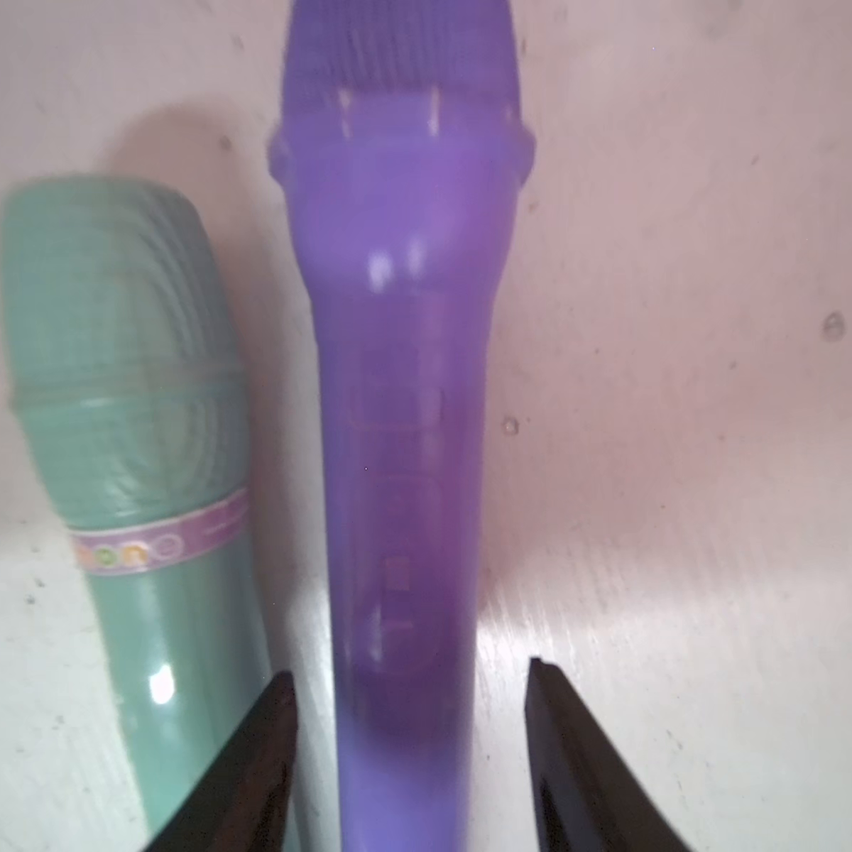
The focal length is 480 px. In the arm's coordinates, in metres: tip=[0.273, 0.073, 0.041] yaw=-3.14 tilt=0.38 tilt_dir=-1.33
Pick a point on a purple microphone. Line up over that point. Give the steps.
Purple microphone: pixel (401, 146)
Where the gripper would land: (414, 693)
Offset right in the image ≈ -0.002 m
Offset up in the image ≈ 0.093 m
Image right, in the arm's axes = (cos(yaw), sin(yaw)) = (cos(-3.14), sin(-3.14)) = (-1.000, -0.002)
Image up, in the arm's axes = (-sin(yaw), cos(yaw)) = (0.002, -1.000)
Move = offset right × image right + offset up × image up = -0.002 × (-1.000, -0.002) + 0.093 × (0.002, -1.000) = (0.002, -0.093) m
Goal = tip + move = (0.273, 0.073) + (0.002, -0.093) = (0.275, -0.020) m
Length of the move = √(0.002² + (-0.093)²) = 0.093 m
Already lined up (within 0.02 m)? 0.093 ≥ 0.02, so no
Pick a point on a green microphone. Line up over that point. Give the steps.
Green microphone: pixel (122, 347)
Where the gripper would land: (414, 693)
Offset right in the image ≈ -0.054 m
Offset up in the image ≈ 0.064 m
Image right, in the arm's axes = (cos(yaw), sin(yaw)) = (cos(-3.14), sin(-3.14)) = (-1.000, -0.002)
Image up, in the arm's axes = (-sin(yaw), cos(yaw)) = (0.002, -1.000)
Move = offset right × image right + offset up × image up = -0.054 × (-1.000, -0.002) + 0.064 × (0.002, -1.000) = (0.054, -0.064) m
Goal = tip + move = (0.273, 0.073) + (0.054, -0.064) = (0.327, 0.009) m
Length of the move = √(0.054² + (-0.064)²) = 0.084 m
Already lined up (within 0.02 m)? 0.084 ≥ 0.02, so no
